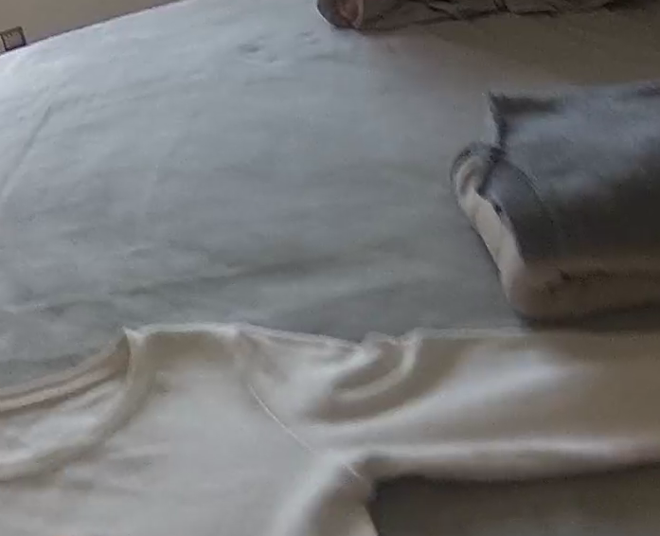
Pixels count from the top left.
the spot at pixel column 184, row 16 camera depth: 127.1 centimeters
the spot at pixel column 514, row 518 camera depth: 29.7 centimeters
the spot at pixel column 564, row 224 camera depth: 35.9 centimeters
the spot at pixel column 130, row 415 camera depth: 39.0 centimeters
